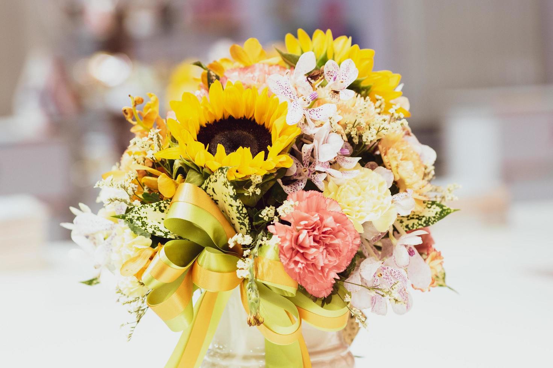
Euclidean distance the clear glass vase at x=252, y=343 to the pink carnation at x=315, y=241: 110 mm
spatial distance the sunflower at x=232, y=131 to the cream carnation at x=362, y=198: 107 mm
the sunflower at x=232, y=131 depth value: 637 mm
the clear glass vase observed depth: 651 mm
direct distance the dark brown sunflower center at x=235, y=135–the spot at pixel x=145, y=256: 107 mm
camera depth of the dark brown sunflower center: 634 mm
